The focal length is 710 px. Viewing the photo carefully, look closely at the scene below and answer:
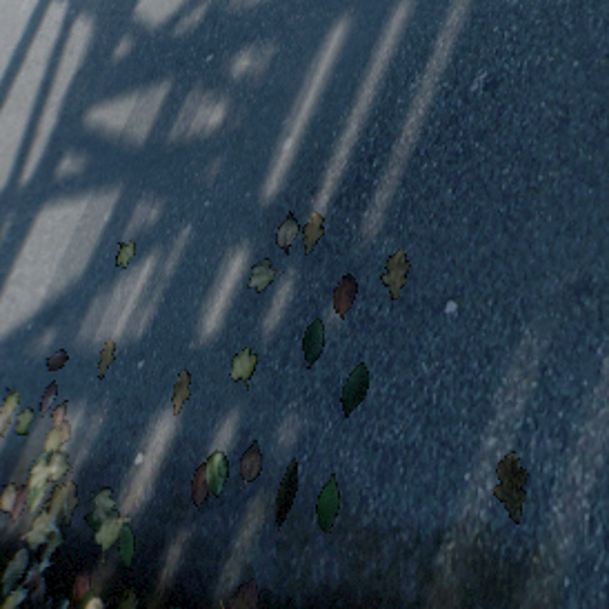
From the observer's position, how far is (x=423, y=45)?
291cm

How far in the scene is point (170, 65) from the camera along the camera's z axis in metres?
4.22

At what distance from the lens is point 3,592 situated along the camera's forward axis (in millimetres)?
3550

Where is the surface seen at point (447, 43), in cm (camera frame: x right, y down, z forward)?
(60, -106, 282)

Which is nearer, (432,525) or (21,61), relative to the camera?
(432,525)

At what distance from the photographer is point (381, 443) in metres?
2.41

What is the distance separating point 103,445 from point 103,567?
0.54m

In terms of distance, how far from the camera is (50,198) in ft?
15.1

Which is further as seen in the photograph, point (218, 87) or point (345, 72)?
point (218, 87)

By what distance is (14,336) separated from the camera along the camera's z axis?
4.30m

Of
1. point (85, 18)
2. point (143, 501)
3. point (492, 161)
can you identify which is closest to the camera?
point (492, 161)

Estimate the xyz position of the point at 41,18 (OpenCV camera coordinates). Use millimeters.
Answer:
(-1898, -2138, 5697)

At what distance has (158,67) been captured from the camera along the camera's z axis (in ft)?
14.1

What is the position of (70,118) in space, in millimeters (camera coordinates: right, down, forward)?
(-1427, -1178, 4802)

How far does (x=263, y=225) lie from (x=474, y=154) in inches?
41.4

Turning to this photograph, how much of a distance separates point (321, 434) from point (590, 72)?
1.59 meters

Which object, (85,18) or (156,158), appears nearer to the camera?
(156,158)

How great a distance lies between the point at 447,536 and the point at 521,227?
103cm

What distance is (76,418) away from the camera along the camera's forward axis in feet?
11.9

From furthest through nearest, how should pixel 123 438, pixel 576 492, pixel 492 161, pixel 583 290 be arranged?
pixel 123 438, pixel 492 161, pixel 583 290, pixel 576 492

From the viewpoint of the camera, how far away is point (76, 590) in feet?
10.5

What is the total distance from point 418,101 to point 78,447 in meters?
2.23

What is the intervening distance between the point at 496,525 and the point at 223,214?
6.49 feet
